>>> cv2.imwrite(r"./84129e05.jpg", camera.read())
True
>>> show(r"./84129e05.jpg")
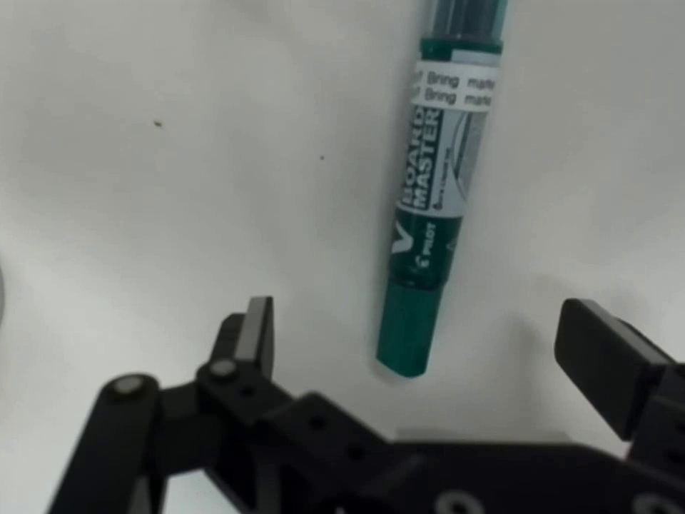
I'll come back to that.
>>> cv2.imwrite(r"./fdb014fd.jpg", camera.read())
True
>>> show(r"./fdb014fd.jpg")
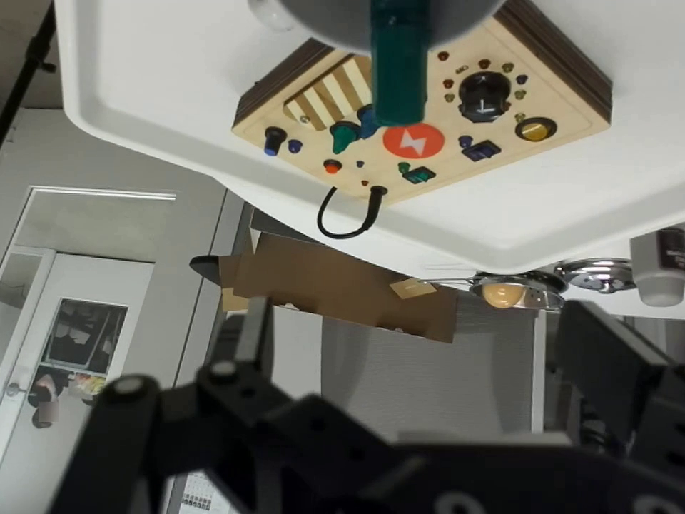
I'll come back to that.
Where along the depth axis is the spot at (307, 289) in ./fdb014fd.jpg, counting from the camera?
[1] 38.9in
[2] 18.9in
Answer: [1] 38.9in
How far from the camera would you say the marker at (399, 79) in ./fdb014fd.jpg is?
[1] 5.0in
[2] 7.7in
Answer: [2] 7.7in
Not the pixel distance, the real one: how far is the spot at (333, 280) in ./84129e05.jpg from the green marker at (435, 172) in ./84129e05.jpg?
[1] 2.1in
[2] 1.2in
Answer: [1] 2.1in
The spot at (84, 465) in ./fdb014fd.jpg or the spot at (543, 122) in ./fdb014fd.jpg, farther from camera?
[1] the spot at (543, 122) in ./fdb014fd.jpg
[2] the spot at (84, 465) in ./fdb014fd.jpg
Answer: [1] the spot at (543, 122) in ./fdb014fd.jpg
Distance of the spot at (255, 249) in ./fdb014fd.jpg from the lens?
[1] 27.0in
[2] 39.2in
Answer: [2] 39.2in
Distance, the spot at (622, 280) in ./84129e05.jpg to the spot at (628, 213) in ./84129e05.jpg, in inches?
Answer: 0.9in
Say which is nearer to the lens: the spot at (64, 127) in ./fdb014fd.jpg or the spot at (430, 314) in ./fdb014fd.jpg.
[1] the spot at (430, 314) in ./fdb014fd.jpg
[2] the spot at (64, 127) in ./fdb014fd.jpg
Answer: [1] the spot at (430, 314) in ./fdb014fd.jpg
